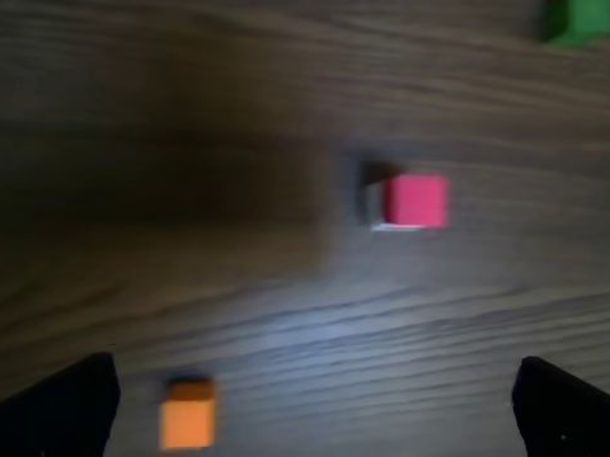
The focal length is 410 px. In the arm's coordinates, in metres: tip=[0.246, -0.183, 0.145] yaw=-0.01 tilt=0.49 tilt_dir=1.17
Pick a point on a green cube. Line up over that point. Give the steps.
Green cube: pixel (580, 19)
Where the gripper would land: (275, 284)
Error right in the image ~ 0.177 m
Error up in the image ~ 0.162 m
Image right, in the arm's axes = (cos(yaw), sin(yaw)) = (cos(-0.01), sin(-0.01)) = (1.000, -0.010)
Image up, in the arm's axes = (-sin(yaw), cos(yaw)) = (0.010, 1.000)
Move = error right * image right + error up * image up = 0.177 * (1.000, -0.010) + 0.162 * (0.010, 1.000) = (0.179, 0.160) m
Target = tip + move = (0.246, -0.183) + (0.179, 0.160) = (0.425, -0.023) m
Length of the move = sqrt(0.179**2 + 0.160**2) = 0.240 m
Lined up already (within 0.02 m)? 0.240 >= 0.02, so no
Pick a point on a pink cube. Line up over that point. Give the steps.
Pink cube: pixel (417, 201)
Where the gripper would land: (275, 284)
Error right in the image ~ 0.071 m
Error up in the image ~ 0.050 m
Image right, in the arm's axes = (cos(yaw), sin(yaw)) = (cos(-0.01), sin(-0.01)) = (1.000, -0.010)
Image up, in the arm's axes = (-sin(yaw), cos(yaw)) = (0.010, 1.000)
Move = error right * image right + error up * image up = 0.071 * (1.000, -0.010) + 0.050 * (0.010, 1.000) = (0.071, 0.049) m
Target = tip + move = (0.246, -0.183) + (0.071, 0.049) = (0.317, -0.134) m
Length of the move = sqrt(0.071**2 + 0.049**2) = 0.086 m
Lined up already (within 0.02 m)? 0.086 >= 0.02, so no
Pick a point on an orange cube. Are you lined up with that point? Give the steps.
Orange cube: pixel (187, 413)
Where the gripper would land: (275, 284)
Error right in the image ~ -0.048 m
Error up in the image ~ -0.067 m
Image right, in the arm's axes = (cos(yaw), sin(yaw)) = (cos(-0.01), sin(-0.01)) = (1.000, -0.010)
Image up, in the arm's axes = (-sin(yaw), cos(yaw)) = (0.010, 1.000)
Move = error right * image right + error up * image up = -0.048 * (1.000, -0.010) + (-0.067) * (0.010, 1.000) = (-0.049, -0.067) m
Target = tip + move = (0.246, -0.183) + (-0.049, -0.067) = (0.197, -0.250) m
Length of the move = sqrt((-0.049)**2 + (-0.067)**2) = 0.083 m
Lined up (within 0.02 m)? 0.083 >= 0.02, so no
